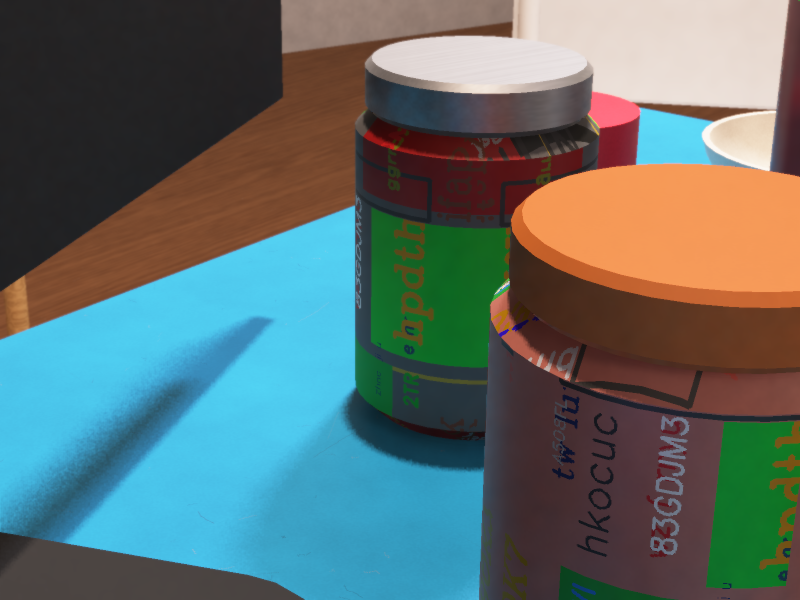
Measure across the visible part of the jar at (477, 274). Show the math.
Real size ~ 12.3 cm
Opposite edges: (477, 36), (477, 439)
Apparent size = 439 - 36 = 403 px
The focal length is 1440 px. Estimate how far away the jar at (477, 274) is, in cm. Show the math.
Distance = focal length * real size / apparent size = 1440 * 12.3 / 403 = 44.0 cm
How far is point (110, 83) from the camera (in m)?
0.368
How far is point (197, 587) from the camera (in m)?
0.341
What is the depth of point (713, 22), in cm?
179.1
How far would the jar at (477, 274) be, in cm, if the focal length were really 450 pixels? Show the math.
Distance = focal length * real size / apparent size = 450 * 12.3 / 403 = 13.7 cm
